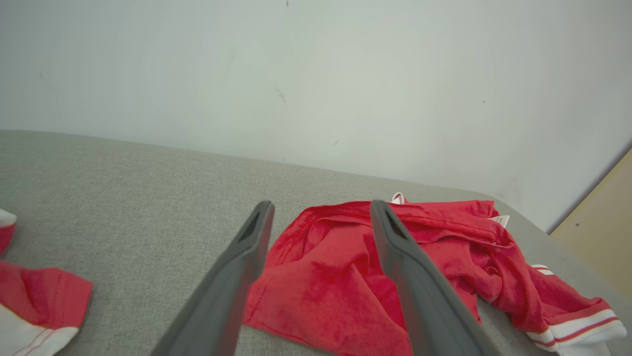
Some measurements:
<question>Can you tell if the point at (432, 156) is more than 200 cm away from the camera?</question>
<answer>No.</answer>
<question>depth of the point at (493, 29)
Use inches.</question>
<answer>Around 21.6 in.</answer>
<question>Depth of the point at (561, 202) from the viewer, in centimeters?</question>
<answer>The depth is 103.1 cm.</answer>
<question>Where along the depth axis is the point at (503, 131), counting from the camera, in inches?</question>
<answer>28.4 in.</answer>
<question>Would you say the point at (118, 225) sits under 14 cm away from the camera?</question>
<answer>No.</answer>
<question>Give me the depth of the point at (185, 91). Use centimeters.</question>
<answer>47.0 cm from the camera.</answer>
